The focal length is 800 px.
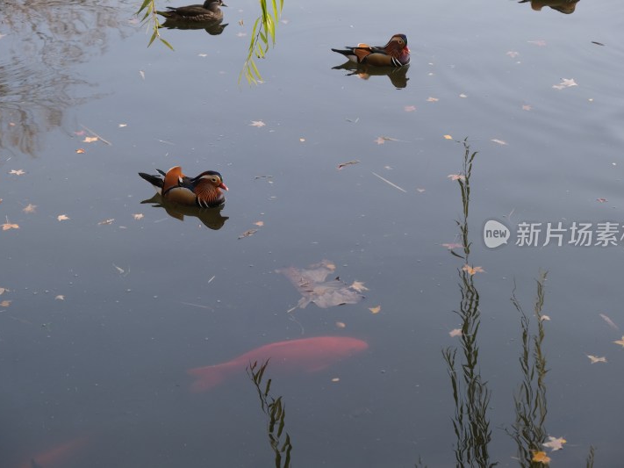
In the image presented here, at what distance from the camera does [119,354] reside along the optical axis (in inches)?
214

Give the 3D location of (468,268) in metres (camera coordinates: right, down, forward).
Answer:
(1.18, 0.26, 6.06)

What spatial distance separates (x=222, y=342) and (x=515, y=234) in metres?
2.56

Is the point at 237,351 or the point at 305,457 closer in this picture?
the point at 305,457

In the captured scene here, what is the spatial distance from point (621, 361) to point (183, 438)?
283cm

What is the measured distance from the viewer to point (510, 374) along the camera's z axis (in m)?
5.07

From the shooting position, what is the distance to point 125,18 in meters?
11.3

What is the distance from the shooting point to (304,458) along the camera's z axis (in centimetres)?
455

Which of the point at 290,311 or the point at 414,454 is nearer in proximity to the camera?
the point at 414,454

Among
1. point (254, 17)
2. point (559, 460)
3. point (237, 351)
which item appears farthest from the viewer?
point (254, 17)

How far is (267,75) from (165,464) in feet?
19.1

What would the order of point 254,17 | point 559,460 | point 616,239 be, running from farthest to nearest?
point 254,17, point 616,239, point 559,460

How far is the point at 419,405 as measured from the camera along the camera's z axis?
4922 mm

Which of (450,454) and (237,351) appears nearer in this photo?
(450,454)

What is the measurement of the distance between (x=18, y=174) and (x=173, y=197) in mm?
1643

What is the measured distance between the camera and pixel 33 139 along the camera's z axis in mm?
8204

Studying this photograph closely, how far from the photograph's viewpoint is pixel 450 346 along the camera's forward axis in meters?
5.35

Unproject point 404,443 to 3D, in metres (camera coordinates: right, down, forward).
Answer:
(0.53, 1.22, 4.65)

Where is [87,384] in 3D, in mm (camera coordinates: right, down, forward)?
(-1437, 960, 5177)

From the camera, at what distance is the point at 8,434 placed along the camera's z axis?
15.8 feet

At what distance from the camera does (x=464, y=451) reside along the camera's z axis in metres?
4.52

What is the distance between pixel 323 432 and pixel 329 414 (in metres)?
0.16

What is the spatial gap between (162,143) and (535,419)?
4.76 m
